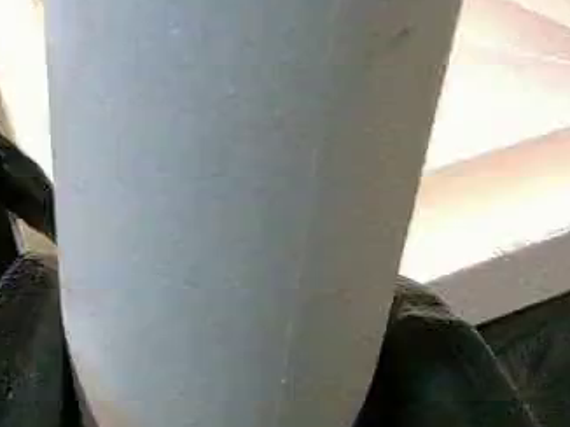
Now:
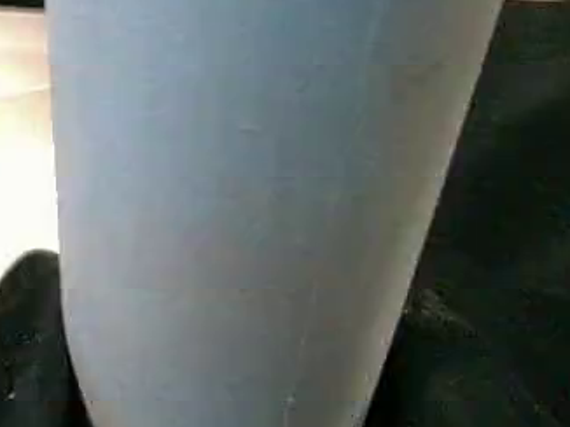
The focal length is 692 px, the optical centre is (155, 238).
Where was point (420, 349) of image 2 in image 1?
on the gripper
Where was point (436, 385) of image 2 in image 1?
on the gripper
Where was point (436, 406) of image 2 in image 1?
on the gripper
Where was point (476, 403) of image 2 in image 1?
on the gripper
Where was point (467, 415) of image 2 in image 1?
on the gripper
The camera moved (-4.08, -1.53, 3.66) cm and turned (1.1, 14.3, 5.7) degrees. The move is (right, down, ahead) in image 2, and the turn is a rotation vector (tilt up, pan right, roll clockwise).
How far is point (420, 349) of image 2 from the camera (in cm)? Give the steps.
Same point in image 1: it moves with the camera, so can't triangulate
Estimated depth: about 7.1 cm
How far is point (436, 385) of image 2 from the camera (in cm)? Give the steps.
Same point in image 1: it moves with the camera, so can't triangulate
Estimated depth: about 6.7 cm
